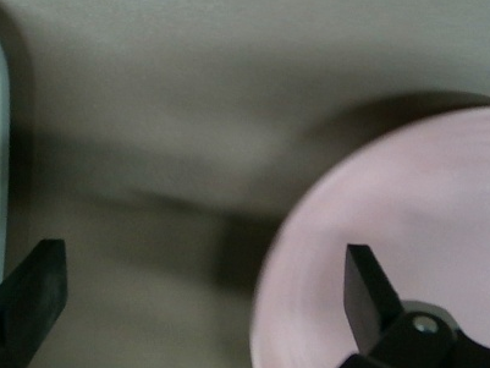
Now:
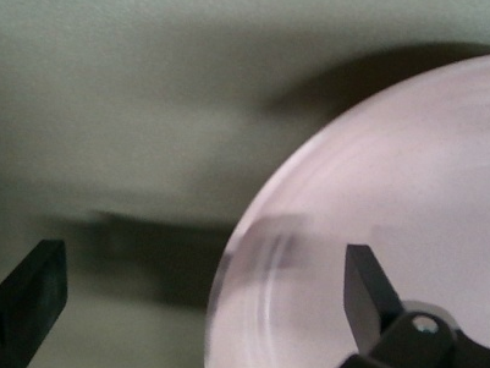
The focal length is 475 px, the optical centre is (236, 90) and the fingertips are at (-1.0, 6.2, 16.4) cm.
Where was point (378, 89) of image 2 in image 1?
[398, 125]
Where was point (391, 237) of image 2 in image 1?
[404, 243]
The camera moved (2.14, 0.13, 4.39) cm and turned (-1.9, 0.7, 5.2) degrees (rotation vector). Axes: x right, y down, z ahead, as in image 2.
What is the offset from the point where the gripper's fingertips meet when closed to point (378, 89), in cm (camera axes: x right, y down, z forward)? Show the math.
Same point in image 1: (398, 125)
Lens distortion: small, but the parallax is too slight for a reliable depth
Depth by eye: about 15.8 cm
Right of the camera = (x - centre x) * depth / focal length = (378 - 236) * 15.8 / 475 = 4.7 cm
Down from the camera = (y - centre y) * depth / focal length = (89 - 90) * 15.8 / 475 = 0.0 cm
Offset = (right, down, depth) - fingertips = (4.7, 0.0, 15.8) - (-1.0, 6.2, 16.4) = (5.7, -6.2, -0.6) cm
Would closing now pinch that exact spot? no
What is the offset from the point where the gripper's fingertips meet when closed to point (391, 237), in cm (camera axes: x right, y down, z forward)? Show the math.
Same point in image 1: (404, 243)
Lens distortion: small
Without the rotation = (404, 243) rotated by (1.9, -0.7, -5.2) degrees = (408, 210)
Parallax in y = 210 - 237 = -27 px
Pixels from centre = 210 - 90 = 120 px
Depth = (focal length * move down - pixels from centre * move ahead) / parallax = (475 * 0.13 - 120 * 4.39) / (-27) = (61.75 - 526.8) / (-27) = -465.05 / (-27) = 17.2 cm
Right of the camera = (x - centre x) * depth / focal length = (391 - 236) * 17.2 / 475 = 5.6 cm
Down from the camera = (y - centre y) * depth / focal length = (237 - 90) * 17.2 / 475 = 5.3 cm
Offset = (right, down, depth) - fingertips = (5.6, 5.3, 17.2) - (-1.0, 6.2, 16.4) = (6.6, -0.9, 0.8) cm
Would closing now pinch that exact spot? no
